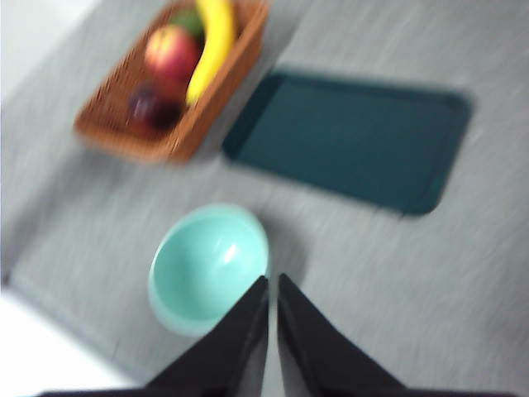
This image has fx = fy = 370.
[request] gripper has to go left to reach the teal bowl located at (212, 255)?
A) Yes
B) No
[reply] A
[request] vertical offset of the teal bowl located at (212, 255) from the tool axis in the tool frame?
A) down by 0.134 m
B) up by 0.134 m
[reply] A
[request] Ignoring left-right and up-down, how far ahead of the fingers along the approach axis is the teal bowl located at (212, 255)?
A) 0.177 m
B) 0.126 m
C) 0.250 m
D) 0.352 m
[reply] C
